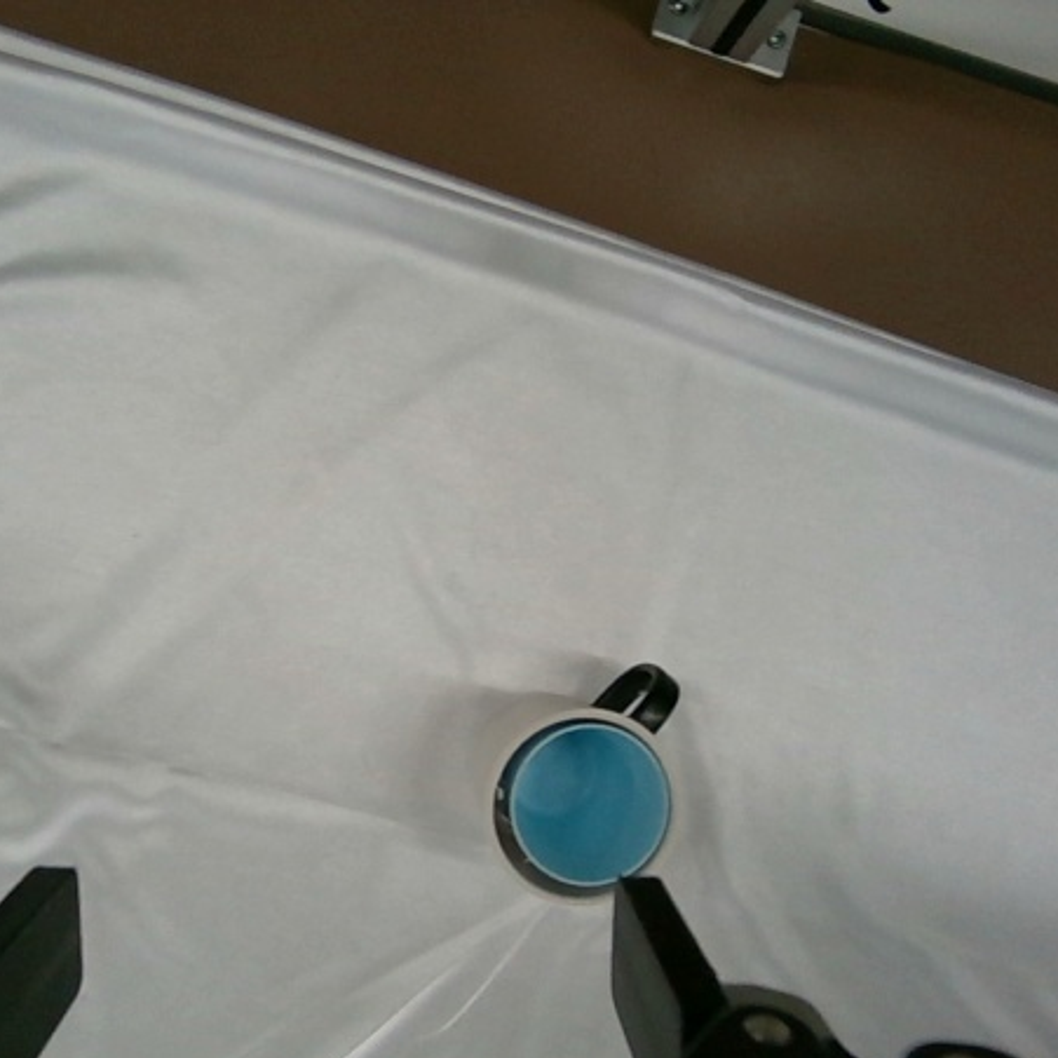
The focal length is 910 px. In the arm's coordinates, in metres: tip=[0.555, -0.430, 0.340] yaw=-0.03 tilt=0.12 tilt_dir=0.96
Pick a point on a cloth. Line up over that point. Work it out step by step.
Cloth: pixel (214, 451)
Going straight down, the gripper lands at: (347, 696)
Offset right in the picture ≈ -0.070 m
Offset up in the picture ≈ 0.136 m
Picture right, in the arm's axes = (cos(yaw), sin(yaw)) = (cos(-0.03), sin(-0.03)) = (1.000, -0.030)
Picture up, in the arm's axes = (-sin(yaw), cos(yaw)) = (0.030, 1.000)
Move = offset right · picture right + offset up · picture up = -0.070 · (1.000, -0.030) + 0.136 · (0.030, 1.000) = (-0.066, 0.138) m
New position = tip + move = (0.555, -0.430) + (-0.066, 0.138) = (0.489, -0.292) m
Distance to move = √((-0.066)² + 0.138²) = 0.153 m
Already lined up (within 0.02 m)? 0.153 ≥ 0.02, so no
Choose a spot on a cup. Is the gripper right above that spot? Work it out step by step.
Cup: pixel (578, 775)
Going straight down, the gripper lands at: (347, 696)
Offset right in the picture ≈ 0.112 m
Offset up in the picture ≈ -0.035 m
Picture right, in the arm's axes = (cos(yaw), sin(yaw)) = (cos(-0.03), sin(-0.03)) = (1.000, -0.030)
Picture up, in the arm's axes = (-sin(yaw), cos(yaw)) = (0.030, 1.000)
Move = offset right · picture right + offset up · picture up = 0.112 · (1.000, -0.030) + (-0.035) · (0.030, 1.000) = (0.111, -0.038) m
New position = tip + move = (0.555, -0.430) + (0.111, -0.038) = (0.666, -0.468) m
Distance to move = √(0.111² + (-0.038)²) = 0.117 m
Lined up (within 0.02 m)? 0.117 ≥ 0.02, so no
